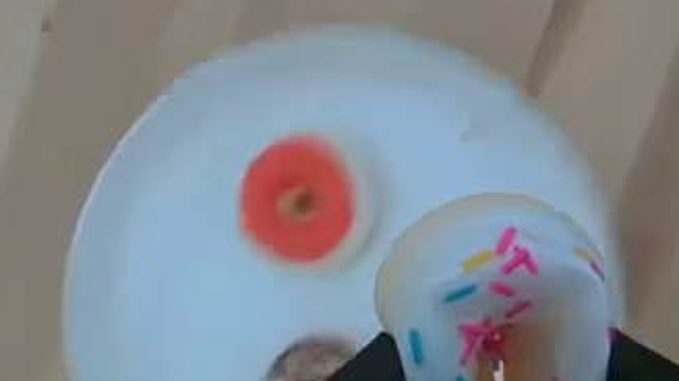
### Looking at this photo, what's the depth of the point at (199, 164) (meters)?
0.257 m

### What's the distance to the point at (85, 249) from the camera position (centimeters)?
25.4 cm

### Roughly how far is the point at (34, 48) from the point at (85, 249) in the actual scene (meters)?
0.086 m

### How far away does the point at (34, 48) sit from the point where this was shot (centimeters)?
28.2 cm

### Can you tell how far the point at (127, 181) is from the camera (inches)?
10.0 in

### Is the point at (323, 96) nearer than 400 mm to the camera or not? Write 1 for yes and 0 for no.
1

